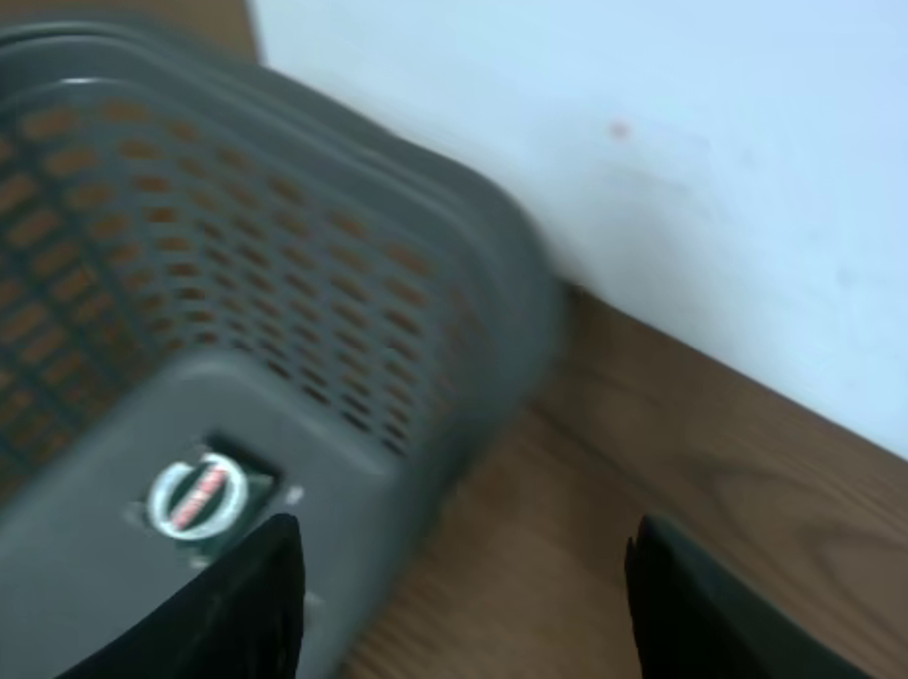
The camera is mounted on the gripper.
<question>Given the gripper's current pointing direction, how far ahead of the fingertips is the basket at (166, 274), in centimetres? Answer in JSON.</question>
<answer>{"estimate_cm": 31.0}</answer>
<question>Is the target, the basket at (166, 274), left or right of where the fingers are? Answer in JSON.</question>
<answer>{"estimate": "left"}</answer>
